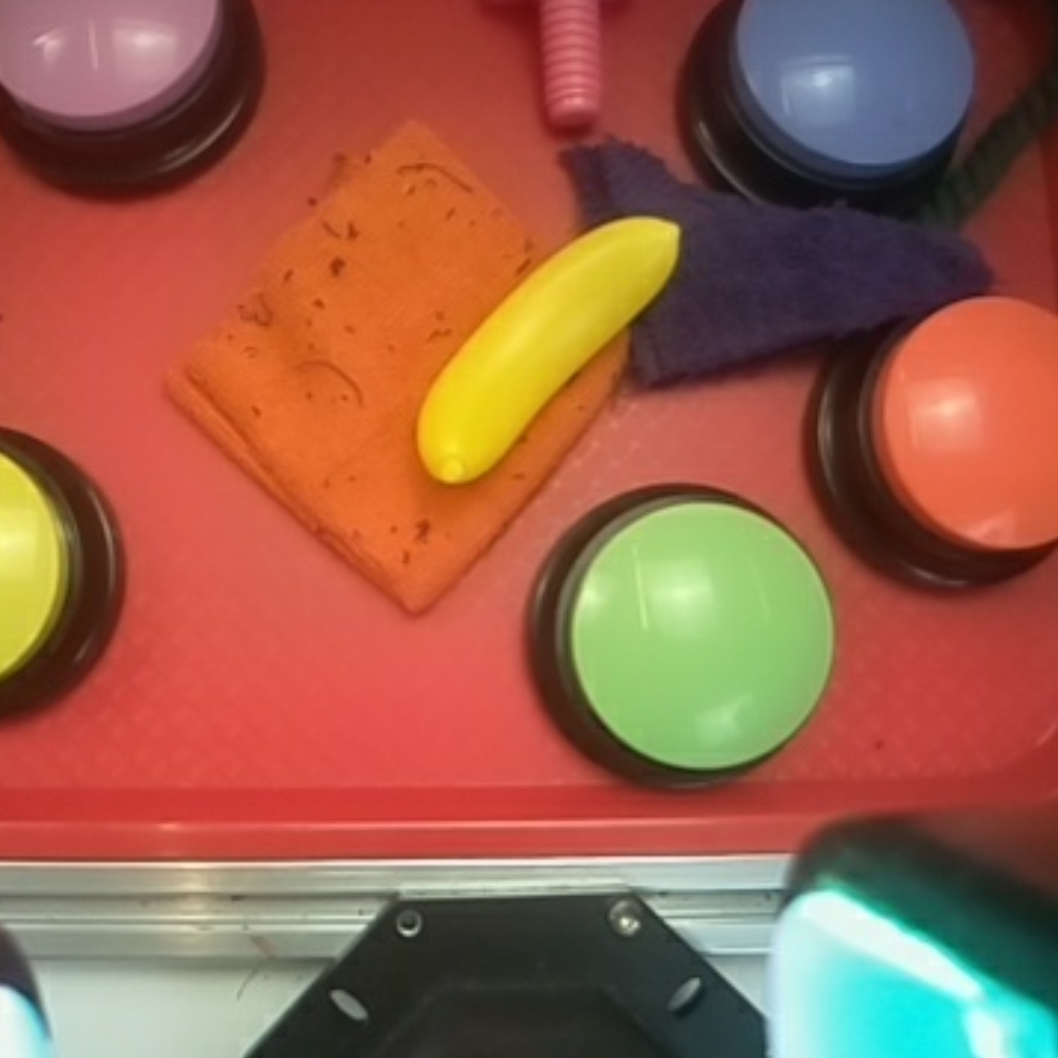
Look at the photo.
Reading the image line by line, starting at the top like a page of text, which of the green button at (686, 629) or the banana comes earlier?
The banana
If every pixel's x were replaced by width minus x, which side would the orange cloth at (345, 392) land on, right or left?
Right
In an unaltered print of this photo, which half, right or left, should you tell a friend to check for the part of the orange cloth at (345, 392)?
Left
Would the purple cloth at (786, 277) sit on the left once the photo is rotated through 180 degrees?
Yes
